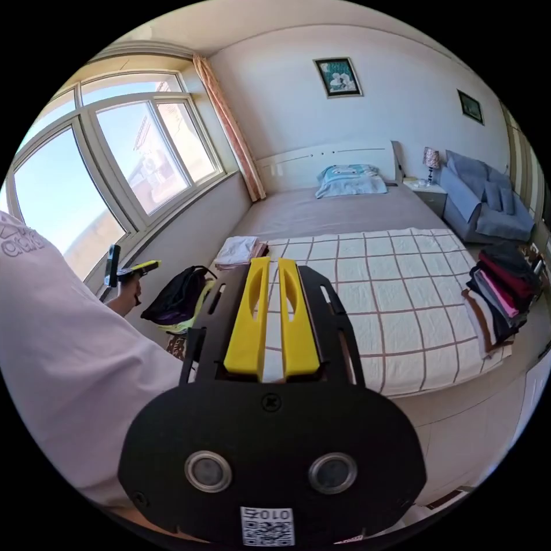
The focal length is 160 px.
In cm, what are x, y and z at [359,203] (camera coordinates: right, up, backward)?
(83.6, 72.7, -140.3)

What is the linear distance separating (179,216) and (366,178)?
1.96 m

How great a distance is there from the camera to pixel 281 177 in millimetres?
2079

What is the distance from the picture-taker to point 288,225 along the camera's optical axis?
4.746ft

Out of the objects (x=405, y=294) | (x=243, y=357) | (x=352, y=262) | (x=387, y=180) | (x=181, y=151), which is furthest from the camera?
(x=387, y=180)

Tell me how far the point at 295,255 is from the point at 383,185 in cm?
147.0

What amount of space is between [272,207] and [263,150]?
0.92 metres

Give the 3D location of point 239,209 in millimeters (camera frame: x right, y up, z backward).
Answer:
(-438, 807, -1863)

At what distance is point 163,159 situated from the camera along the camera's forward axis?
1.05m

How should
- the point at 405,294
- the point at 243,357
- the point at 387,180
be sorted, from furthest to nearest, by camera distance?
1. the point at 387,180
2. the point at 405,294
3. the point at 243,357

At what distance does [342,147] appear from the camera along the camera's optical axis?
1623mm

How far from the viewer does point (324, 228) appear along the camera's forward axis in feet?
4.10

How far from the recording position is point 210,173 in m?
1.71

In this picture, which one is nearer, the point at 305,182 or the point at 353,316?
the point at 353,316

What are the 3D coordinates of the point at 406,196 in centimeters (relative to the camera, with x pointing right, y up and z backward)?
(141.6, 87.2, -129.2)

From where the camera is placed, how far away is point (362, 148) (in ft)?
5.07

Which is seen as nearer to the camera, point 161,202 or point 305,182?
point 161,202

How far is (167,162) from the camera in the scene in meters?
1.10

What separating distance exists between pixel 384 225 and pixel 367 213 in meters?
0.24

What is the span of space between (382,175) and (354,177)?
0.58 meters

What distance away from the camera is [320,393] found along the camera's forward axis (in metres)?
0.04

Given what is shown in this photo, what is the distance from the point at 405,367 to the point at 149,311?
45.57 inches

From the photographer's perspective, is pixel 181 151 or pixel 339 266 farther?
pixel 181 151
